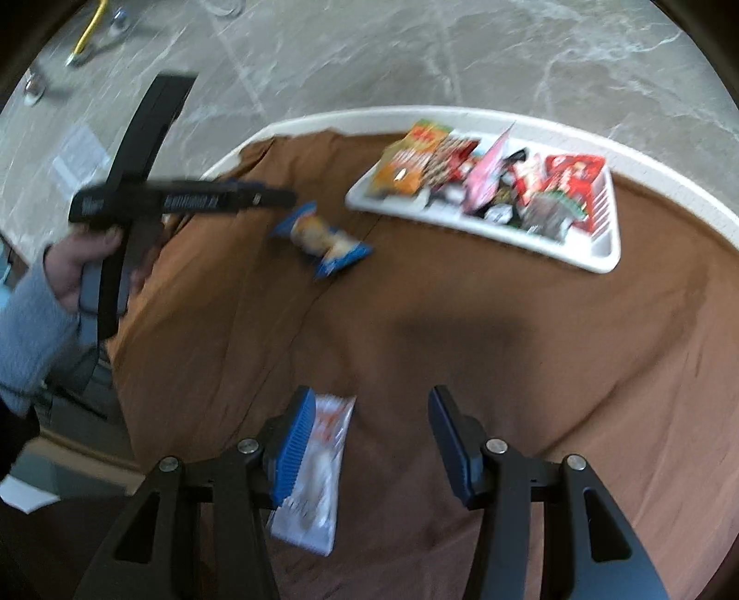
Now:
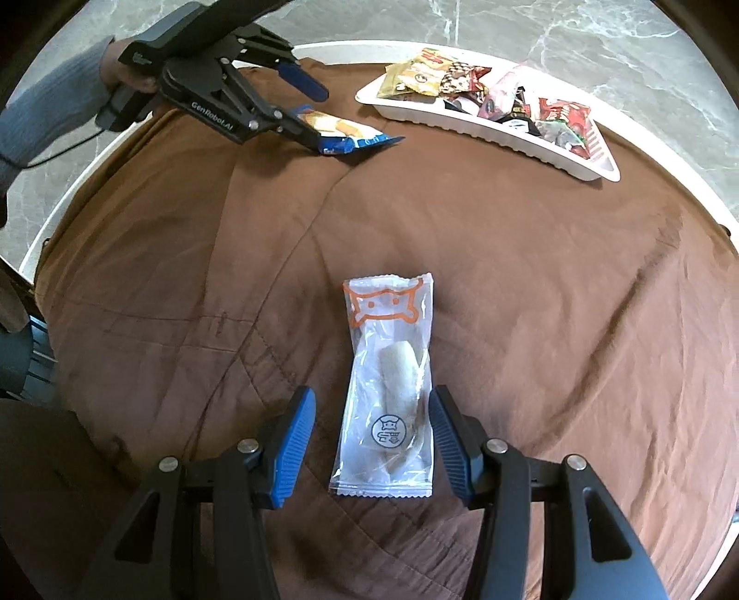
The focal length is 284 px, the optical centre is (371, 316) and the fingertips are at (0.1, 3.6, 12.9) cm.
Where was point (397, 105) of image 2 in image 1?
[378, 208]
